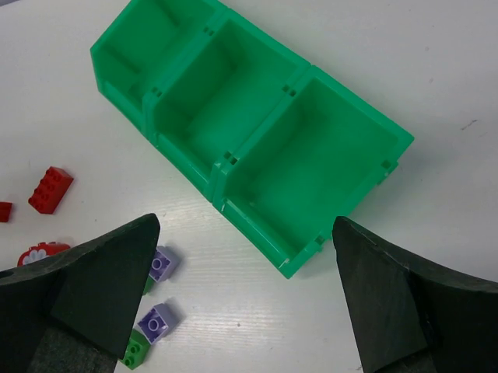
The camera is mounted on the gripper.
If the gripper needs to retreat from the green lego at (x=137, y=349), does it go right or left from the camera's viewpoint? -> right
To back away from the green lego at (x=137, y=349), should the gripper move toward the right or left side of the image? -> right
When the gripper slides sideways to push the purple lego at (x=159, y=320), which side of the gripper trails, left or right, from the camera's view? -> right
